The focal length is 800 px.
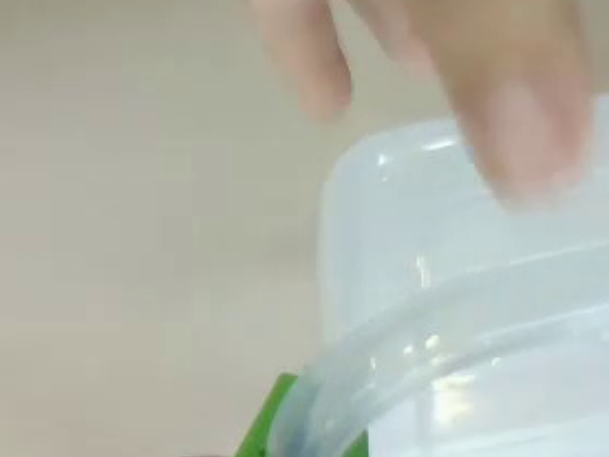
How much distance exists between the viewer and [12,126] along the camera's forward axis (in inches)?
14.36

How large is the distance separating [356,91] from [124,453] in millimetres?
304

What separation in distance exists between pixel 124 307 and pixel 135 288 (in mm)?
17

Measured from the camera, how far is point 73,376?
47.3 centimetres

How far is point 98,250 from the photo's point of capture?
416 mm

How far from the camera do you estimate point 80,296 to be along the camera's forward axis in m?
0.434

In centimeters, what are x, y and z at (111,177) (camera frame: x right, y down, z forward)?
(-9.6, -2.5, 39.0)

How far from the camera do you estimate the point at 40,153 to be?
376mm

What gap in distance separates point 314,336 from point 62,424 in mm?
179

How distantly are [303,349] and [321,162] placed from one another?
0.440 ft

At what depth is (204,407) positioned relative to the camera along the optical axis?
1.652 ft

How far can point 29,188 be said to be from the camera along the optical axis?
1.271 ft

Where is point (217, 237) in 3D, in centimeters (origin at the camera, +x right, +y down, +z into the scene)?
(-4.6, 0.5, 42.0)

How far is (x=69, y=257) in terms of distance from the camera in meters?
0.416

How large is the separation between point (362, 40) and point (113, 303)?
0.664ft

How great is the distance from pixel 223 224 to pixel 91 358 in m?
0.128

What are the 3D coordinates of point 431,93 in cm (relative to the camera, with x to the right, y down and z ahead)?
(6.2, -6.5, 38.2)

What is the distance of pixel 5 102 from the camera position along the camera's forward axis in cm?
35.6
